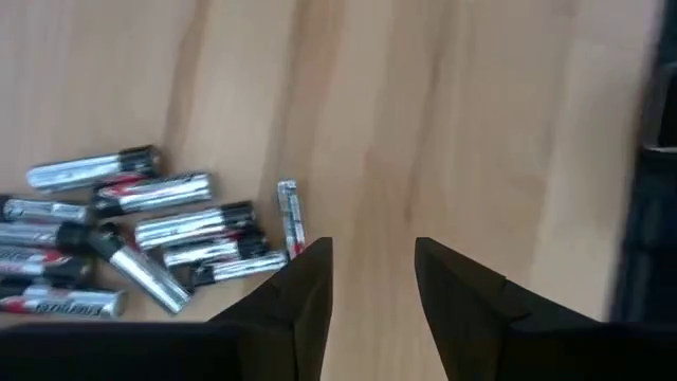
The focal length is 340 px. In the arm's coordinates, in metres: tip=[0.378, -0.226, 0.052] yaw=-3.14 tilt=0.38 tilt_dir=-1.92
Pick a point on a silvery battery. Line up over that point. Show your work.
Silvery battery: pixel (19, 210)
Going straight down, the gripper lands at: (347, 235)
Error right in the image: about -0.141 m
Error up in the image: about 0.013 m
Image right, in the arm's axes = (cos(yaw), sin(yaw)) = (cos(-3.14), sin(-3.14)) = (-1.000, -0.002)
Image up, in the arm's axes = (-sin(yaw), cos(yaw)) = (0.002, -1.000)
Move = error right * image right + error up * image up = -0.141 * (-1.000, -0.002) + 0.013 * (0.002, -1.000) = (0.141, -0.013) m
Goal = tip + move = (0.378, -0.226) + (0.141, -0.013) = (0.519, -0.239) m
Distance to move = sqrt(0.141^2 + (-0.013)^2) = 0.142 m
Lined up before moving (within 0.02 m)? 0.142 >= 0.02, so no
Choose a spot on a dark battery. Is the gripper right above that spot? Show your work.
Dark battery: pixel (29, 264)
Going straight down, the gripper lands at: (347, 235)
Error right in the image: about -0.135 m
Error up in the image: about -0.009 m
Image right, in the arm's axes = (cos(yaw), sin(yaw)) = (cos(-3.14), sin(-3.14)) = (-1.000, -0.002)
Image up, in the arm's axes = (-sin(yaw), cos(yaw)) = (0.002, -1.000)
Move = error right * image right + error up * image up = -0.135 * (-1.000, -0.002) + (-0.009) * (0.002, -1.000) = (0.135, 0.009) m
Goal = tip + move = (0.378, -0.226) + (0.135, 0.009) = (0.513, -0.217) m
Distance to move = sqrt(0.135^2 + 0.009^2) = 0.135 m
Lined up (within 0.02 m)? 0.135 >= 0.02, so no
